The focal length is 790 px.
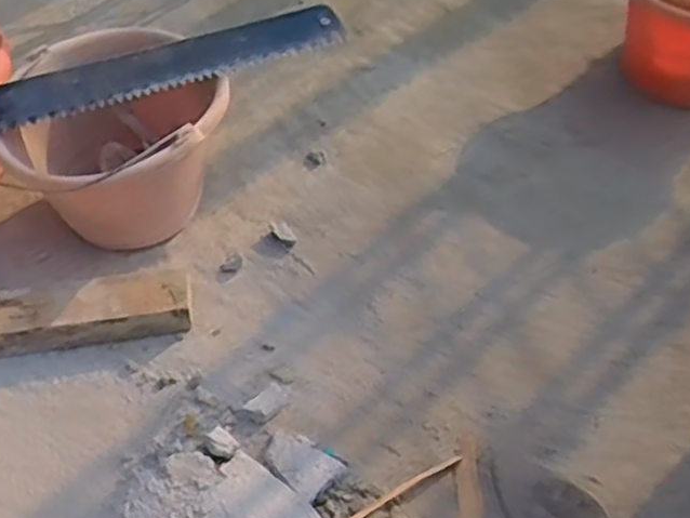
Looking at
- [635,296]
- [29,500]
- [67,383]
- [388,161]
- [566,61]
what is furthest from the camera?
[566,61]

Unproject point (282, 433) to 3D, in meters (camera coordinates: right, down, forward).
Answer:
(-0.063, 0.177, 0.797)

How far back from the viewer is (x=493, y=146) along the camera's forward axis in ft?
3.488

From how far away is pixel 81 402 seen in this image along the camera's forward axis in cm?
80.6

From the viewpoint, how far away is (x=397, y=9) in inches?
48.60

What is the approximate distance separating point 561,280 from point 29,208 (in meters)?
0.655

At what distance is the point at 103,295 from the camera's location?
33.20 inches

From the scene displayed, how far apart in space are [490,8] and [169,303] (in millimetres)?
678

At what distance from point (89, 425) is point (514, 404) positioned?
0.435 meters

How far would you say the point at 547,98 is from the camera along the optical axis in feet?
3.724

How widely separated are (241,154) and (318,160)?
103 millimetres

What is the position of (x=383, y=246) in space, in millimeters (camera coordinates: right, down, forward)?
(46, -15, 951)

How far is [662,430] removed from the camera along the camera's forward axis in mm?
818

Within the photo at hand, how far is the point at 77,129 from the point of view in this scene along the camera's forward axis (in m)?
0.958

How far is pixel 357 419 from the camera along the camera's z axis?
803mm

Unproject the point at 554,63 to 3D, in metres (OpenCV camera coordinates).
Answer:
(0.303, -0.284, 1.163)

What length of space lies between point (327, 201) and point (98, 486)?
0.440m

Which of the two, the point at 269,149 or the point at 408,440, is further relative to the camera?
the point at 269,149

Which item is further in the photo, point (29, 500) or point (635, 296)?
point (635, 296)

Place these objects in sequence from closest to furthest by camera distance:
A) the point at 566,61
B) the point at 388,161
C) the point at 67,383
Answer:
1. the point at 67,383
2. the point at 388,161
3. the point at 566,61

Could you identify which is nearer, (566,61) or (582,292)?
(582,292)

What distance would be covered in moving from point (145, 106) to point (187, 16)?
341mm

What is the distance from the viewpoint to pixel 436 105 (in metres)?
1.121
